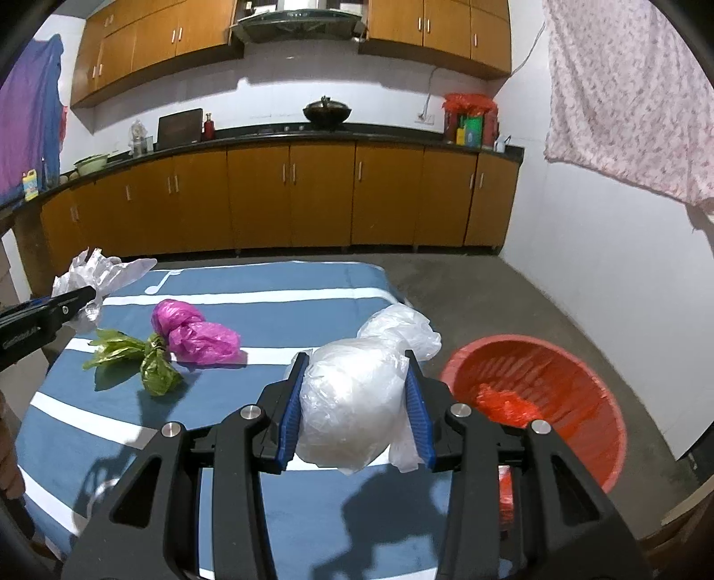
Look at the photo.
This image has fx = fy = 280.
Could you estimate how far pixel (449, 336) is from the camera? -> Looks like 112.4 centimetres.
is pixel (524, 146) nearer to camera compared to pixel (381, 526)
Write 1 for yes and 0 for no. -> 0
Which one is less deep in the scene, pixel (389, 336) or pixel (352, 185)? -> Pixel (389, 336).
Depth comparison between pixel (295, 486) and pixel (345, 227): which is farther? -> Probably pixel (345, 227).
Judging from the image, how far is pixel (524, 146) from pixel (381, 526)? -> Looks like 208.6 centimetres.
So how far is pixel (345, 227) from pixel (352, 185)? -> My estimate is 26.5 centimetres.
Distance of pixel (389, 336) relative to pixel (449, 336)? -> That's roughly 108.5 centimetres.
